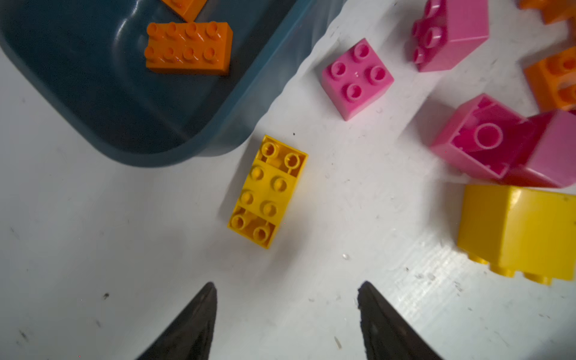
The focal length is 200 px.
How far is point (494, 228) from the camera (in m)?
0.104
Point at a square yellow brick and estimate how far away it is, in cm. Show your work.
Location: (517, 234)
Edges: (512, 276), (526, 188)
Size in pixels = √((526 - 512)² + (276 - 188)²) = 89 px
Physical size ≈ 4.1 cm
Distance from the camera = focal length · physical size / size in pixels = 200 · 4.1 / 89 = 9.2 cm
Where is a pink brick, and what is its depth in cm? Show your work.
Location: (357, 78)
Edges: (339, 57), (371, 102)
Size in pixels = √((371 - 339)² + (102 - 57)²) = 55 px
Physical size ≈ 3.2 cm
Distance from the camera = focal length · physical size / size in pixels = 200 · 3.2 / 55 = 11.6 cm
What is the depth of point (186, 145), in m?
0.089
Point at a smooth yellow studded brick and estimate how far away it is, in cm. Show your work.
Location: (279, 164)
Edges: (248, 238), (286, 145)
Size in pixels = √((286 - 248)² + (238 - 145)²) = 100 px
Physical size ≈ 6.3 cm
Distance from the camera = focal length · physical size / size in pixels = 200 · 6.3 / 100 = 12.6 cm
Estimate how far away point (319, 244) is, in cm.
14.3
